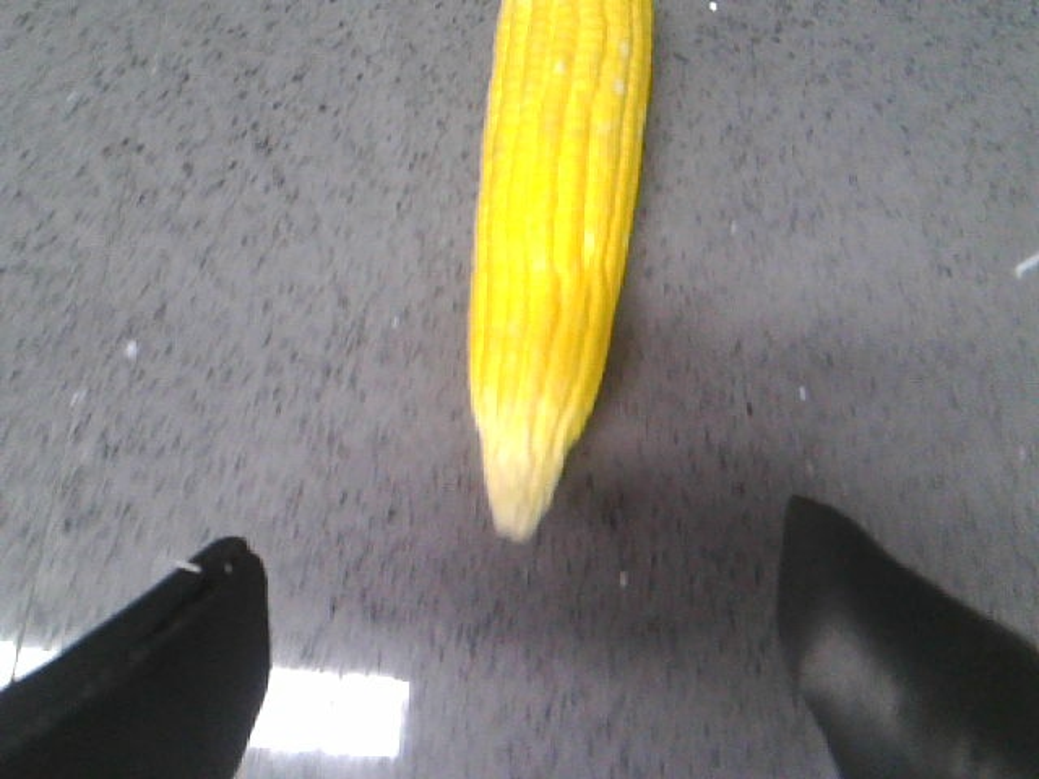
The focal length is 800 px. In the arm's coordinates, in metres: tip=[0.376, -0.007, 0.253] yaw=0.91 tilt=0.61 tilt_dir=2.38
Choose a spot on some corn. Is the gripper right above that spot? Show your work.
Corn: at (569, 98)
Where the gripper would land: (502, 582)
Offset right in the image ≈ 0.019 m
Offset up in the image ≈ 0.138 m
Image right, in the arm's axes = (cos(yaw), sin(yaw)) = (cos(0.91), sin(0.91)) = (0.614, 0.790)
Image up, in the arm's axes = (-sin(yaw), cos(yaw)) = (-0.790, 0.614)
Move = offset right · image right + offset up · image up = 0.019 · (0.614, 0.790) + 0.138 · (-0.790, 0.614) = (-0.097, 0.100) m
Goal = tip + move = (0.376, -0.007) + (-0.097, 0.100) = (0.279, 0.093) m
Length of the move = √((-0.097)² + 0.100²) = 0.139 m
Lined up (within 0.02 m)? 0.139 ≥ 0.02, so no
